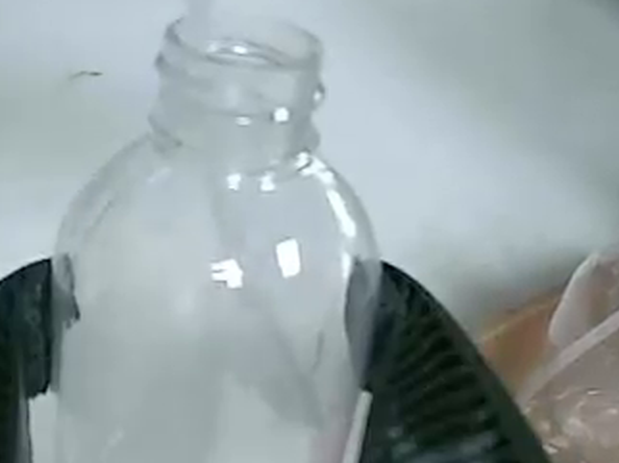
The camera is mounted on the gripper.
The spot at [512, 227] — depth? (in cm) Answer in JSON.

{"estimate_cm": 35.3}

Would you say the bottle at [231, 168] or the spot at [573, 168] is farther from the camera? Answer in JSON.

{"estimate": "spot at [573, 168]"}

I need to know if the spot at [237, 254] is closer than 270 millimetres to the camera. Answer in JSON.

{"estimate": true}

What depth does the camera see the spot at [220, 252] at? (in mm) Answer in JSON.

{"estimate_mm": 125}

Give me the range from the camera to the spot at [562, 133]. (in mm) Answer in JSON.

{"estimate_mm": 411}

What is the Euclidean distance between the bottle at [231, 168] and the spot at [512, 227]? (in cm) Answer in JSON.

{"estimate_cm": 24.4}

